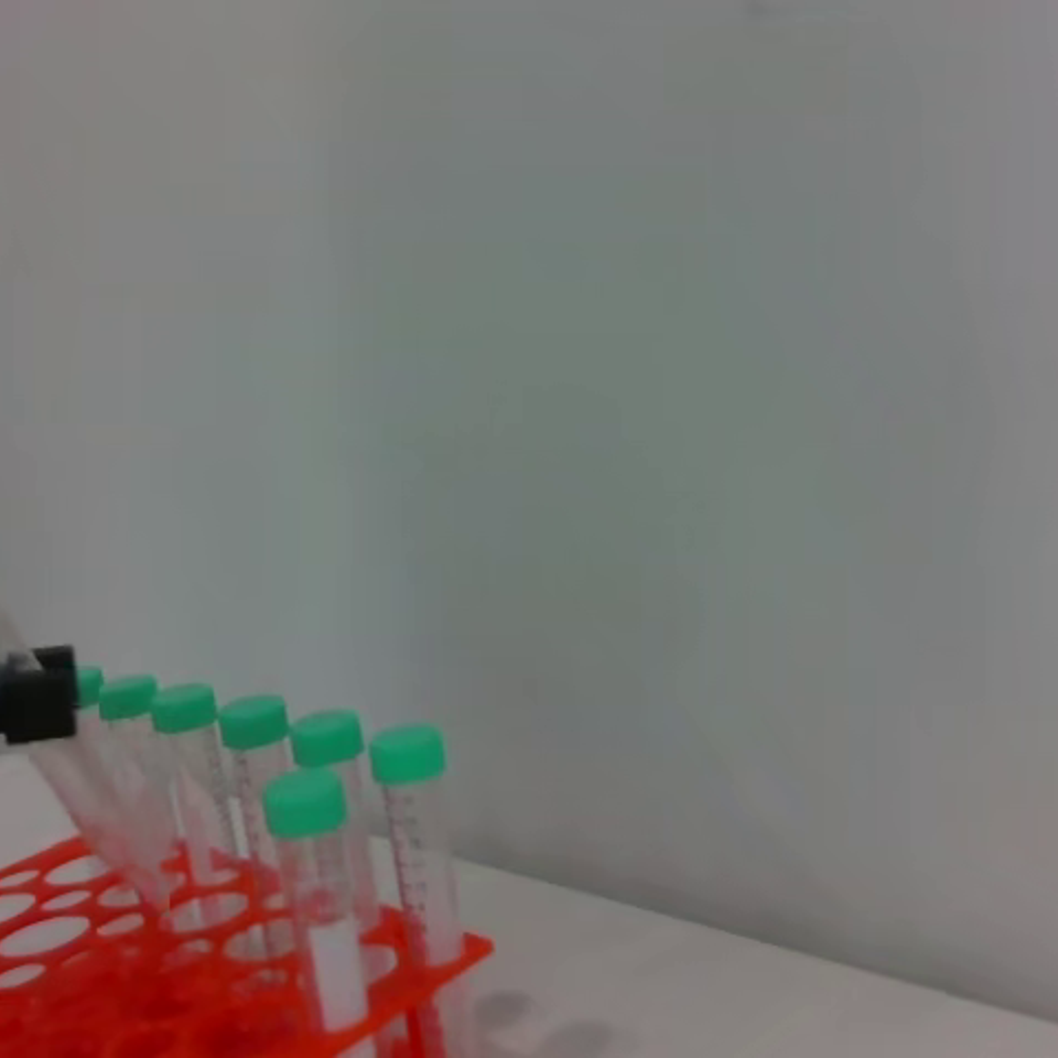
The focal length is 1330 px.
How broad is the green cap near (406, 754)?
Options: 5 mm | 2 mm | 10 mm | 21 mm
21 mm
